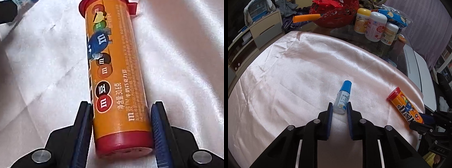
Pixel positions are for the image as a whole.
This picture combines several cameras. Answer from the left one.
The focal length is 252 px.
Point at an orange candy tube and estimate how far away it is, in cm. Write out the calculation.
Pixel: (115, 74)
Edge pixels: (89, 76), (141, 70)
Size in the image = √((141 − 89)² + (76 − 70)²) = 52 px
True size ≈ 2.6 cm
Distance = focal length × true size ÷ size in the image = 252 × 2.6 ÷ 52 = 12.6 cm
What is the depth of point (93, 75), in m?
0.123
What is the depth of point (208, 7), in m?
0.135
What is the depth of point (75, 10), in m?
0.192
